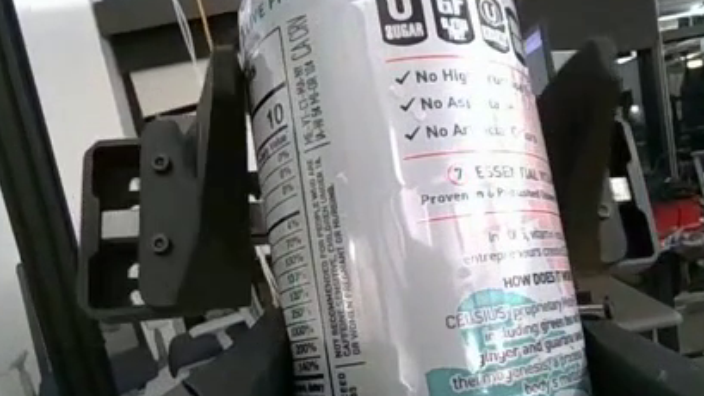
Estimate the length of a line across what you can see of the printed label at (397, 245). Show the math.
Real size ~ 5.1 cm
Edge pixels: (270, 264), (560, 221)
Size in the image = sqrt((560 - 270)**2 + (264 - 221)**2) = 293 px
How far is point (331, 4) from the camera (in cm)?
9.3
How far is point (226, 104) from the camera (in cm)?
11.1
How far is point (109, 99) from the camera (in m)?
3.095
